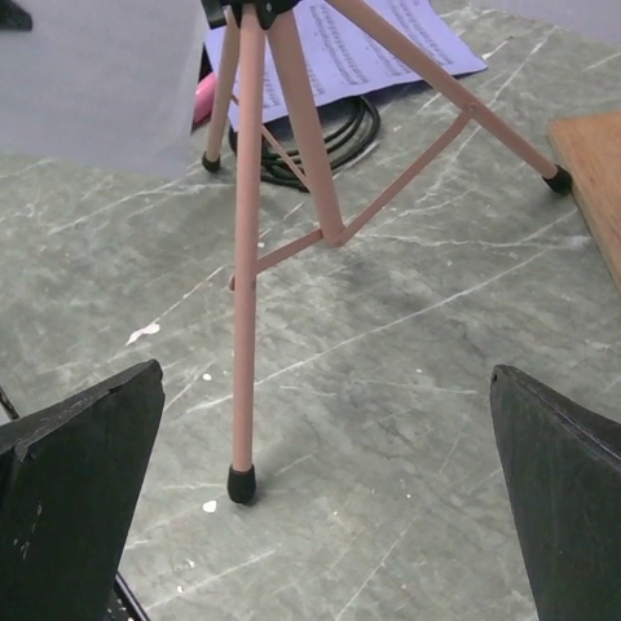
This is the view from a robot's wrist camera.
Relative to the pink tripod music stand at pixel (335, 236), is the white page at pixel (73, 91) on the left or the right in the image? left
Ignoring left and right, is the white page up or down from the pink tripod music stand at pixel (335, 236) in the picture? up
